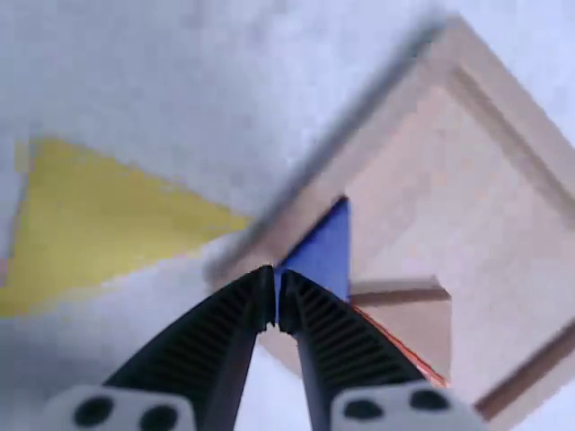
Work out how far the spot at pixel (286, 385) is from the camera's viewpoint. Answer in cm. Approx. 16.3 cm
Work out how far the yellow triangle seen at (99, 234) is from the camera's viewpoint. Answer in cm. Approx. 13.6 cm
Work out how far the spot at pixel (337, 272) is from the camera's viewpoint. Answer in cm. Approx. 13.9 cm
Work out how far the spot at pixel (268, 39) is from the camera's viewpoint. Answer in cm. Approx. 12.8 cm
